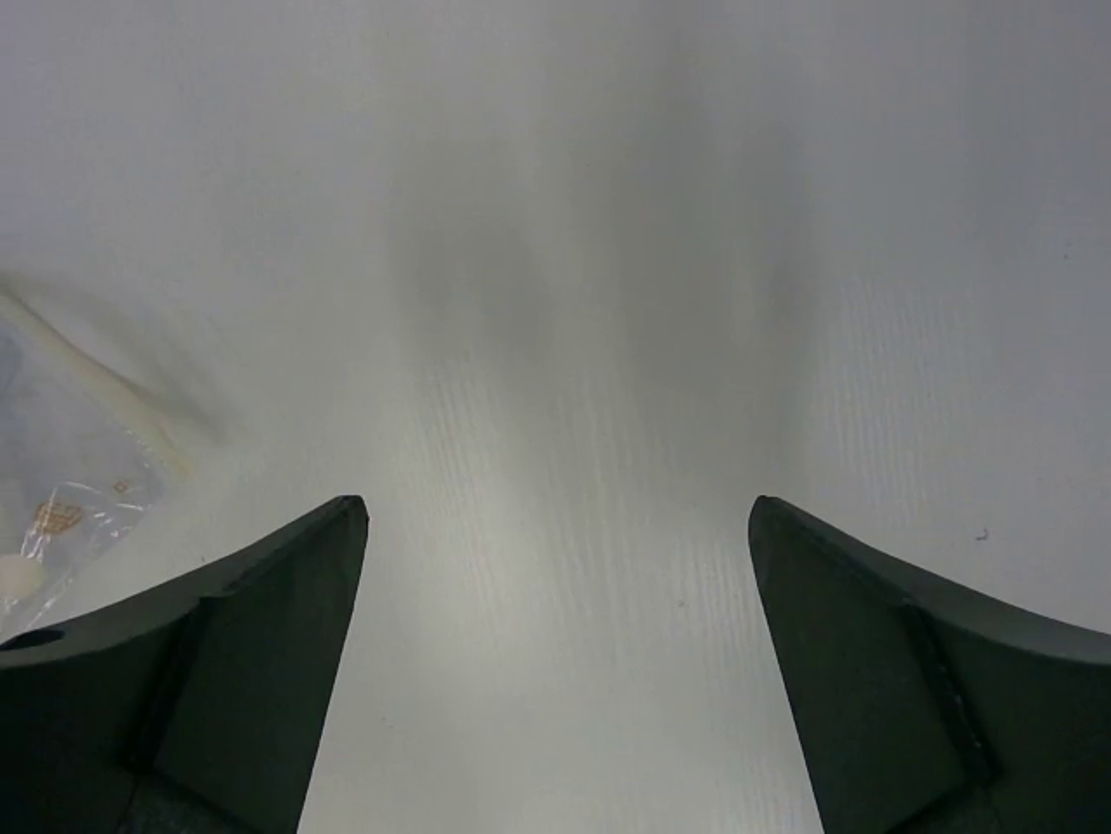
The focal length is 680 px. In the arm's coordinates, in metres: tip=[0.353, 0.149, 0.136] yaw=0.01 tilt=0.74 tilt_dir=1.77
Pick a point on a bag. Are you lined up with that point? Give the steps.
Bag: pixel (70, 452)
Going straight down, the gripper lands at: (612, 426)
Error right in the image ≈ -0.250 m
Error up in the image ≈ -0.016 m
Image right, in the arm's axes = (cos(yaw), sin(yaw)) = (cos(0.01), sin(0.01)) = (1.000, 0.010)
Image up, in the arm's axes = (-sin(yaw), cos(yaw)) = (-0.010, 1.000)
Move = error right * image right + error up * image up = -0.250 * (1.000, 0.010) + (-0.016) * (-0.010, 1.000) = (-0.250, -0.018) m
Target = tip + move = (0.353, 0.149) + (-0.250, -0.018) = (0.103, 0.131) m
Distance to move = sqrt((-0.250)^2 + (-0.018)^2) = 0.251 m
Lined up (within 0.02 m)? 0.251 >= 0.02, so no
